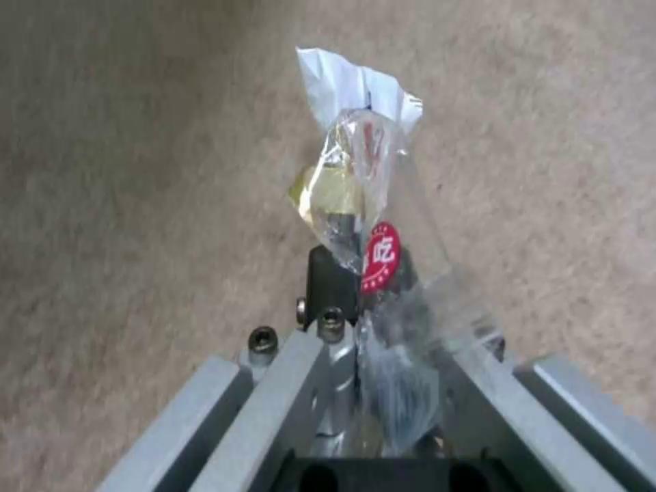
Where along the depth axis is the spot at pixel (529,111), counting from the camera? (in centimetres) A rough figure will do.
18 centimetres

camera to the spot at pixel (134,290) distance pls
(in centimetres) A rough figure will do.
12 centimetres

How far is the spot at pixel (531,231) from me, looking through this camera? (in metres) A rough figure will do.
0.15 metres

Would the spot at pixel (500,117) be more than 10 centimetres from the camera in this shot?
yes

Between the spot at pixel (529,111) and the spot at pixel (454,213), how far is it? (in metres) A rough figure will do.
0.07 metres

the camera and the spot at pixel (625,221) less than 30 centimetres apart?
yes

